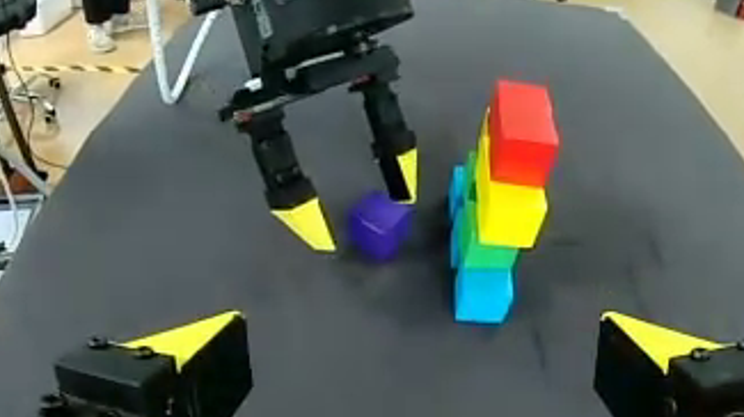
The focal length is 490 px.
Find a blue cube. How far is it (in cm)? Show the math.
Pixel: (484, 292)
Endpoints: (454, 295), (511, 298)
Size in pixels = sqrt((511 - 454)^2 + (298 - 295)^2) = 57 px
Physical size ≈ 3.4 cm
Depth = focal length * physical size / size in pixels = 490 * 3.4 / 57 = 29.2 cm
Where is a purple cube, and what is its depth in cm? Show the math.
Pixel: (376, 218)
Endpoints: (364, 255), (391, 197)
Size in pixels = sqrt((391 - 364)^2 + (255 - 197)^2) = 64 px
Physical size ≈ 4.3 cm
Depth = focal length * physical size / size in pixels = 490 * 4.3 / 64 = 32.9 cm
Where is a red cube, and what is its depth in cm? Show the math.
Pixel: (520, 127)
Endpoints: (491, 131), (557, 136)
Size in pixels = sqrt((557 - 491)^2 + (136 - 131)^2) = 66 px
Physical size ≈ 3.4 cm
Depth = focal length * physical size / size in pixels = 490 * 3.4 / 66 = 25.2 cm
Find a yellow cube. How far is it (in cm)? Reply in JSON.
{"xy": [509, 211], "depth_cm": 24.8}
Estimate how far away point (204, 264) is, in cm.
29.1
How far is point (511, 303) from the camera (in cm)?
27.8
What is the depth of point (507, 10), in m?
0.721
